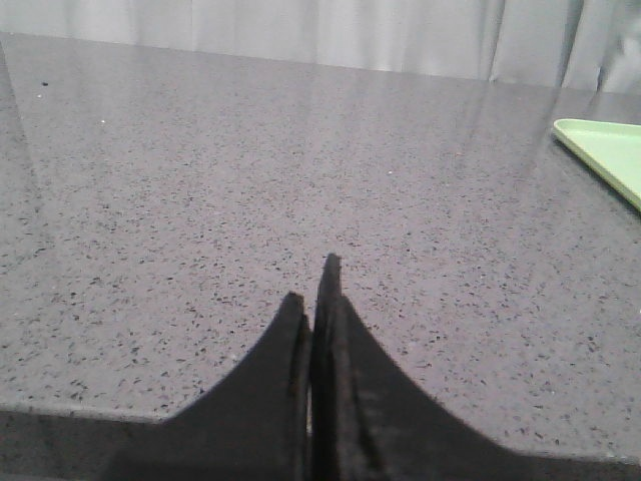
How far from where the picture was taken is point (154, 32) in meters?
0.737

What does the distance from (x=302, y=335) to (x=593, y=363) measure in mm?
174

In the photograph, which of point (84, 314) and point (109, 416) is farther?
point (84, 314)

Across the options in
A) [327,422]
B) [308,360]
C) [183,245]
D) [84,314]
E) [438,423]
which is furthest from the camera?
[183,245]

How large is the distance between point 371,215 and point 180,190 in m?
0.129

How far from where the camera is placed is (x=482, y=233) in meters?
0.313

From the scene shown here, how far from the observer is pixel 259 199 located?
0.329 meters

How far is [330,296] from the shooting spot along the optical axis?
0.361 ft

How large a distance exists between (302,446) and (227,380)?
1.7 cm

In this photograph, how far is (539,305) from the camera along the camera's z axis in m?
0.252

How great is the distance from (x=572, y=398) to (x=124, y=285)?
20.3 cm

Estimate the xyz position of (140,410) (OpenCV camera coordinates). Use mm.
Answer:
(-64, 68, 176)

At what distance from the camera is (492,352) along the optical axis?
8.56 inches

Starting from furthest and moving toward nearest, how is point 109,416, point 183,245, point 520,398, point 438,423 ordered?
point 183,245
point 520,398
point 109,416
point 438,423

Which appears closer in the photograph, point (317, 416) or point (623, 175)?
point (317, 416)

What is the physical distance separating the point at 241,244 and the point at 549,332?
0.538ft

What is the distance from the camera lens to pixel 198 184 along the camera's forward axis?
0.342 m

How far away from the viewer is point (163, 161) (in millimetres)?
371

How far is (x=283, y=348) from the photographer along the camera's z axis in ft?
0.287

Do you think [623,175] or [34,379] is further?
[623,175]

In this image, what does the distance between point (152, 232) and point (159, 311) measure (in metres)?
0.071

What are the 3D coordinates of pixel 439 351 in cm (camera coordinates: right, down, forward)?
(5.1, 5.8, 21.5)

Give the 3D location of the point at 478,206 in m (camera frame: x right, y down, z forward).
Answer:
(0.110, -0.008, 0.346)
